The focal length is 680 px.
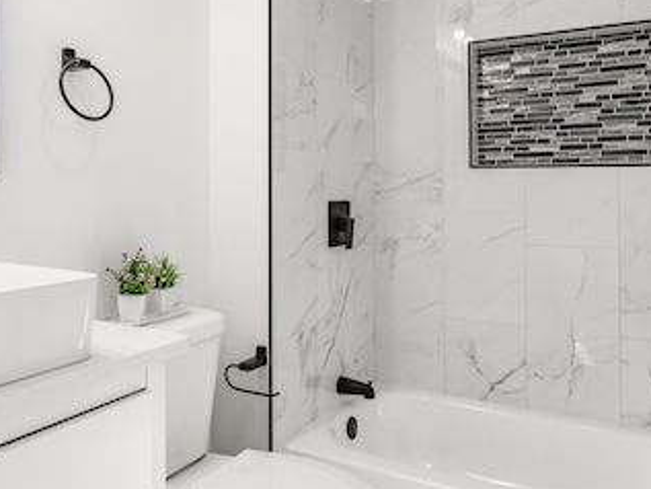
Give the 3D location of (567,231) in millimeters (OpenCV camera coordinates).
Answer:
(845, -55, 2433)

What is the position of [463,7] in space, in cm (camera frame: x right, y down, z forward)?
(52, -91, 254)

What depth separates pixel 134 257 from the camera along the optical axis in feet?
6.06

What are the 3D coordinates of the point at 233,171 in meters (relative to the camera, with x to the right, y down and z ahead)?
(-0.30, -0.24, 2.13)

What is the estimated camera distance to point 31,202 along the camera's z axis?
1.55 metres

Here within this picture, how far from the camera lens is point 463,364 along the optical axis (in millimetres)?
2645

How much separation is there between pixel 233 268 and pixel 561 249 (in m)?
1.16

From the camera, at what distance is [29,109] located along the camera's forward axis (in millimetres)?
1523

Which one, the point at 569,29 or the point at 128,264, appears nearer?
the point at 128,264

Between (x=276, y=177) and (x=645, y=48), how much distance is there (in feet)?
4.24

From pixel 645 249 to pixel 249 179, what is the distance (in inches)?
52.5

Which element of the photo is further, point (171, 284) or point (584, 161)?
point (584, 161)

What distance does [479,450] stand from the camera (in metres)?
2.53

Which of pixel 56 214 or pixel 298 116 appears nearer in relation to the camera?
pixel 56 214

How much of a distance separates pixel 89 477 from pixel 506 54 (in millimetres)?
2015

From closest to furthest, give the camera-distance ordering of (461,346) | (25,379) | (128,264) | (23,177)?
(25,379) → (23,177) → (128,264) → (461,346)

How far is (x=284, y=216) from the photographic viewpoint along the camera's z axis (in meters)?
2.15

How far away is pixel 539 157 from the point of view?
2.44m

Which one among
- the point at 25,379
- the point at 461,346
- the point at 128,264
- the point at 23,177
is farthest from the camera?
the point at 461,346

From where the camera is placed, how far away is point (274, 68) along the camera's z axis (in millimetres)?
2069

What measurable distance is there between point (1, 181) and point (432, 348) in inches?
69.2

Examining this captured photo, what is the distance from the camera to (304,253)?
2.29 m

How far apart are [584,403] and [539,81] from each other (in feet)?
3.72
